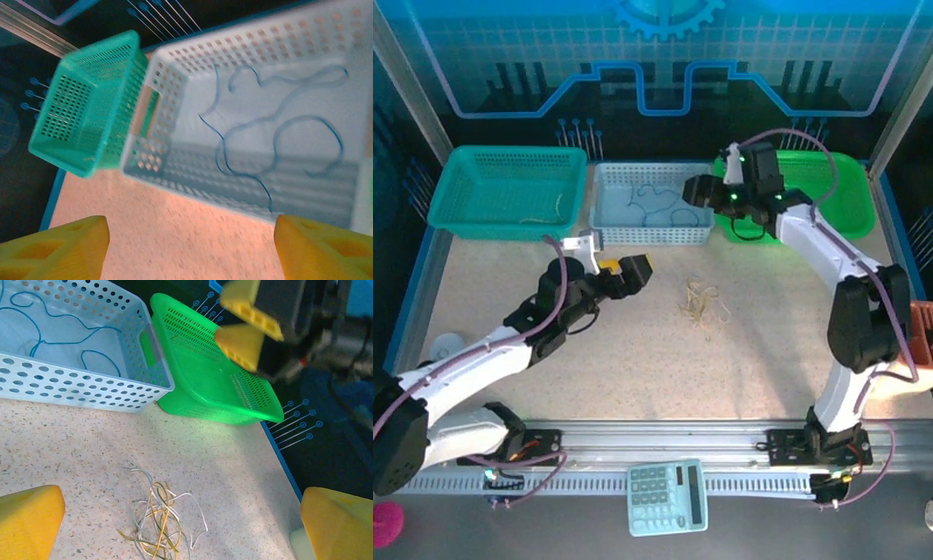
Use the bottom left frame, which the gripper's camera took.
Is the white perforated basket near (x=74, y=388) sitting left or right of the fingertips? left
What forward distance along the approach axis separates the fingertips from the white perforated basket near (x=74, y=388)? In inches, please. about 8 in
